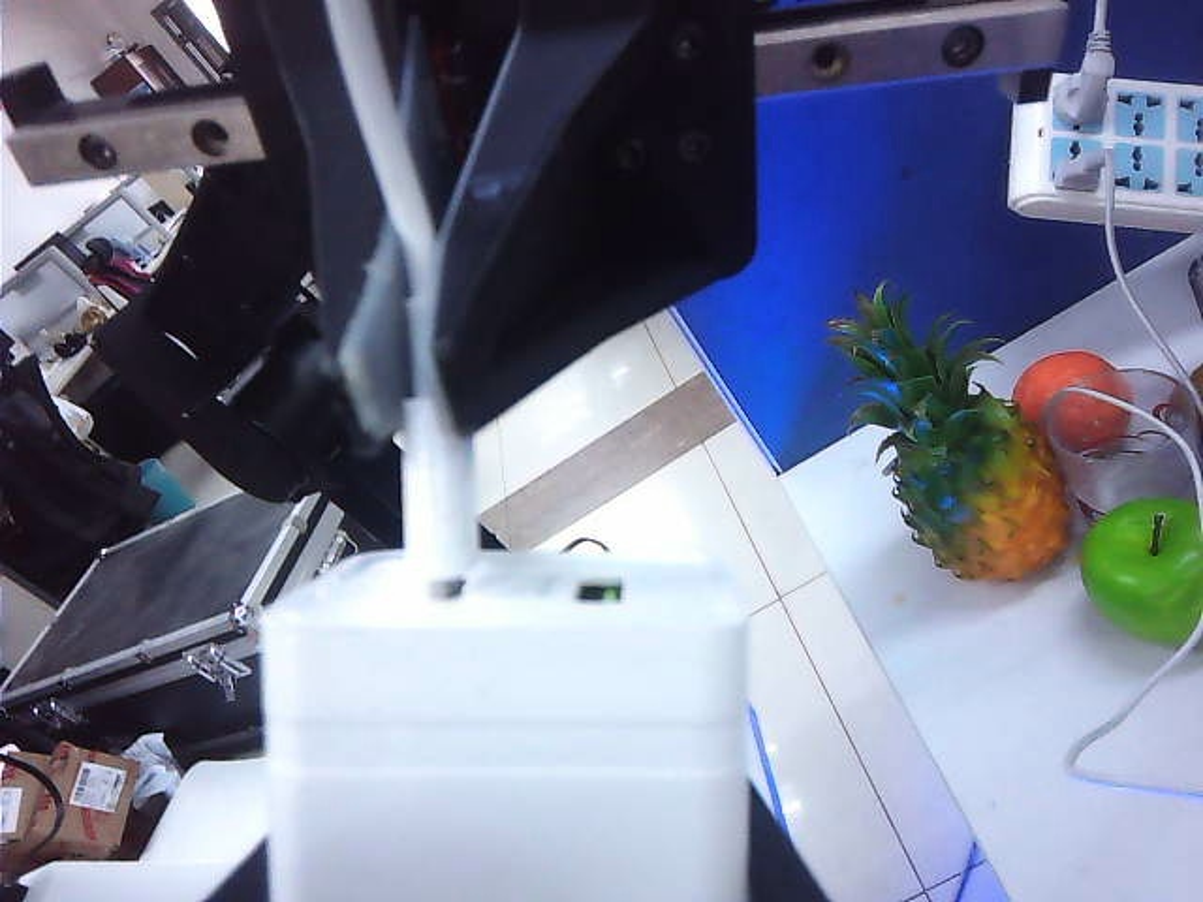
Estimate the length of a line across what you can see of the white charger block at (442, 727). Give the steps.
Real span ≈ 4.4 cm
Edges: (267, 727), (745, 727)
Span in pixels = 745 − 267 = 478 px
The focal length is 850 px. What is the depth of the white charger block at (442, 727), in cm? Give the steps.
Distance from the camera = focal length × real span ÷ span in pixels = 850 × 4.4 ÷ 478 = 7.8 cm
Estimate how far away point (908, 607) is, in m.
0.612
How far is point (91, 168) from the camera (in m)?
0.152
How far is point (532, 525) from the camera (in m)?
2.335
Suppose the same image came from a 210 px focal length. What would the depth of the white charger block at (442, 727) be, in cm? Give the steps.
Distance from the camera = focal length × real span ÷ span in pixels = 210 × 4.4 ÷ 478 = 1.9 cm
